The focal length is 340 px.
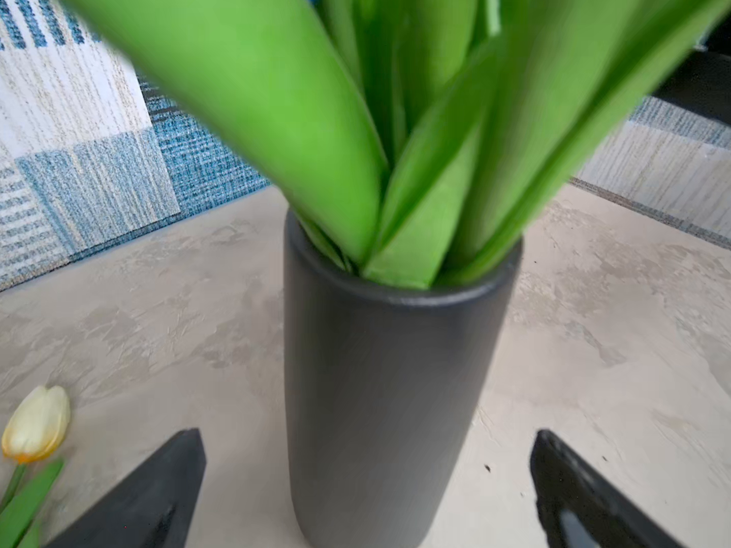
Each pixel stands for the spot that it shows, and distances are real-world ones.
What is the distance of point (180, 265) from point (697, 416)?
0.515 meters

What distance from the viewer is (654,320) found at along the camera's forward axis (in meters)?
0.375

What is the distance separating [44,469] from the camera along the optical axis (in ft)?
0.737

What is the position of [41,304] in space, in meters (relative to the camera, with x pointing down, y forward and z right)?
(0.027, 0.335, -0.318)

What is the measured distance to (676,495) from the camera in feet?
0.845

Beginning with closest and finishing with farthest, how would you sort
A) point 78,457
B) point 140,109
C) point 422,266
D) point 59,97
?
point 422,266
point 78,457
point 59,97
point 140,109

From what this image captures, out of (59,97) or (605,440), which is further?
(59,97)

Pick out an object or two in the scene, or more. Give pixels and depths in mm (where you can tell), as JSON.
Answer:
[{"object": "vase", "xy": [396, 381]}, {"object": "loose cream tulip", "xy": [36, 423], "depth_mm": 234}]

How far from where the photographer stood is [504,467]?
0.262 m

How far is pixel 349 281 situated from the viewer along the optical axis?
0.288 feet

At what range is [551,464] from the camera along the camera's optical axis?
9.3cm

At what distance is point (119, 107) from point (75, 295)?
0.194m

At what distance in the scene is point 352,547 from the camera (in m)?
0.188

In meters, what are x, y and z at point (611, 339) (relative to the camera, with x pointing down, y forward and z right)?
(0.061, 0.353, 0.250)

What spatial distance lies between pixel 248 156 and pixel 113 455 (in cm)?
28.4

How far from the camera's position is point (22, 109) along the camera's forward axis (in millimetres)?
313

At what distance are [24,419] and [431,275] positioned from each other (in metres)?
0.299

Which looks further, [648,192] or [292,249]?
[648,192]
